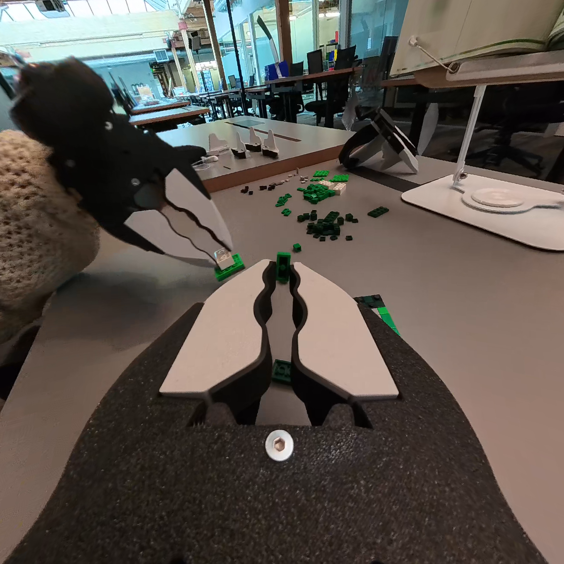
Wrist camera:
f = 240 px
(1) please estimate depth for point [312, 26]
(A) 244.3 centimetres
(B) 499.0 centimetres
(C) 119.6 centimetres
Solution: (B) 499.0 centimetres
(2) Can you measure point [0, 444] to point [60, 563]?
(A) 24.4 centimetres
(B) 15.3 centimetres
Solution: (A) 24.4 centimetres
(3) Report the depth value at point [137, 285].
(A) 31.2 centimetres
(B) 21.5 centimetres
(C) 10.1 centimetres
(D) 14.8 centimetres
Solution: (A) 31.2 centimetres
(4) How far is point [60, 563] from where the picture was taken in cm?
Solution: 3.6 centimetres
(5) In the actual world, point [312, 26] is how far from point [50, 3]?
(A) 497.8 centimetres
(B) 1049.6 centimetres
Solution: (A) 497.8 centimetres
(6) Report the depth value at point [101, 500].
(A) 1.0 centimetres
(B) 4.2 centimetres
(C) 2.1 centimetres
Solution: (B) 4.2 centimetres
